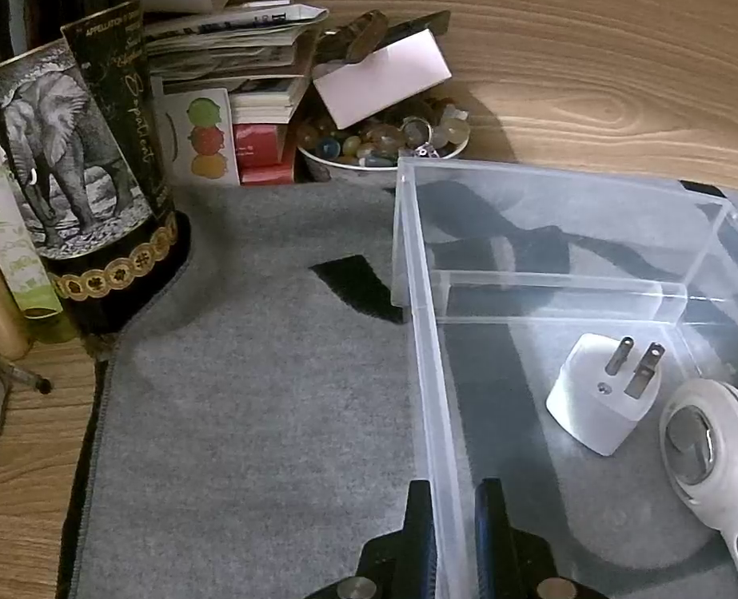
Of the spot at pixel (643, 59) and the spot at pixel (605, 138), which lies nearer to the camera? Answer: The spot at pixel (643, 59)
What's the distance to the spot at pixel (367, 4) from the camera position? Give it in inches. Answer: About 11.6 inches
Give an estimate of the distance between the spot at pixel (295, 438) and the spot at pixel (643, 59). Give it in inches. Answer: About 14.5 inches
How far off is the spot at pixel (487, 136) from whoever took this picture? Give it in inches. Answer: About 14.3 inches
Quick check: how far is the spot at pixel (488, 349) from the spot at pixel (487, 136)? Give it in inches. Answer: About 8.4 inches
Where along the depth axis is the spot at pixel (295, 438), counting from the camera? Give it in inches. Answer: About 7.3 inches
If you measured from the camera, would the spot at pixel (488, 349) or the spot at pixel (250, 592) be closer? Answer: The spot at pixel (250, 592)
